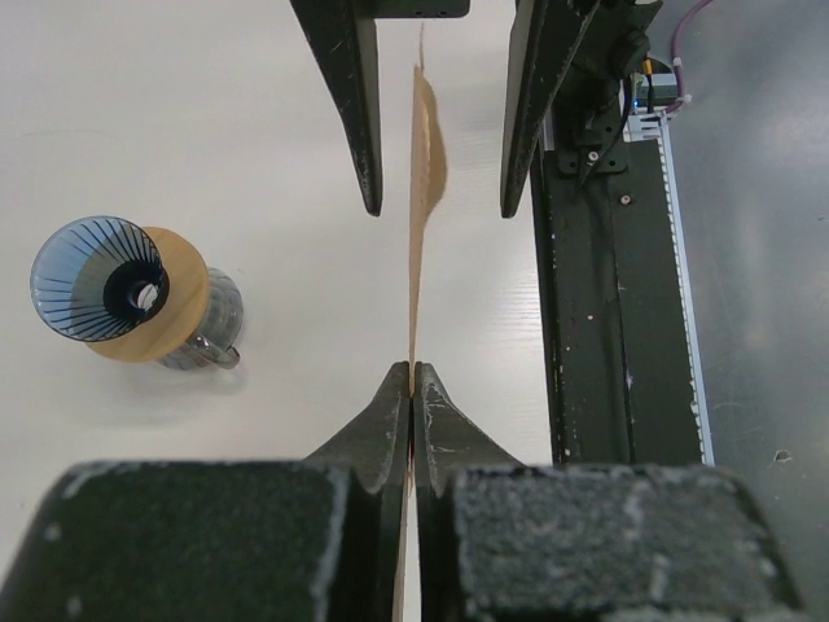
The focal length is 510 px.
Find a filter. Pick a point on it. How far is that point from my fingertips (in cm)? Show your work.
Where the fingertips would meet: at (412, 375), depth ≈ 14.9 cm
Filter: at (99, 281), depth ≈ 42.2 cm
Forward = object depth - fingertip depth = 42.2 - 14.9 = 27.3 cm
Right of the fingertips ≈ -26.7 cm
Down from the fingertips ≈ -4.6 cm
Distance = √(forward² + right² + down²) = √(27.3² + (-26.7)² + (-4.6)²) = 38.5 cm
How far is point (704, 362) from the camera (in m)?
0.467
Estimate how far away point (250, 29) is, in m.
0.625
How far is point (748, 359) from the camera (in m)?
0.463
